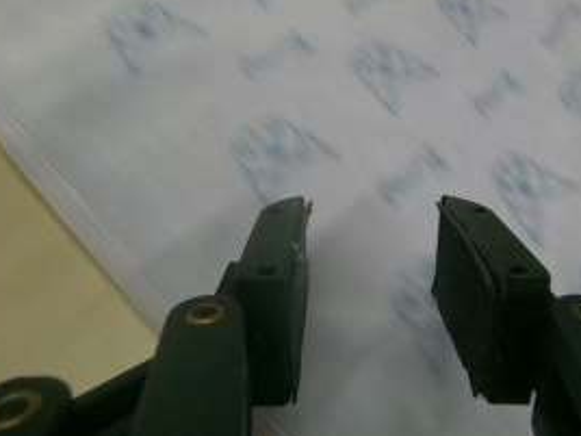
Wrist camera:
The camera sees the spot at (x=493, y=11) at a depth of 19.1 cm.
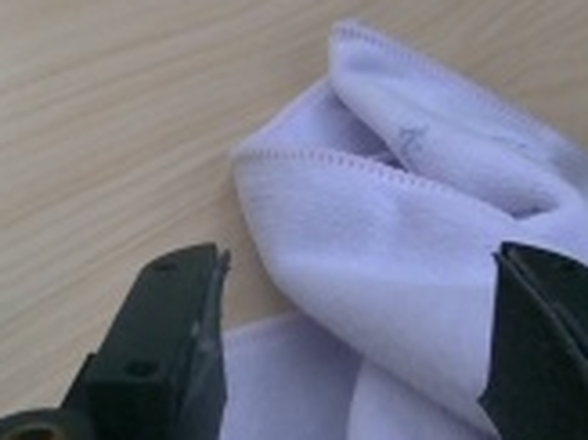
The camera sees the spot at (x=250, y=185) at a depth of 23.5 cm.
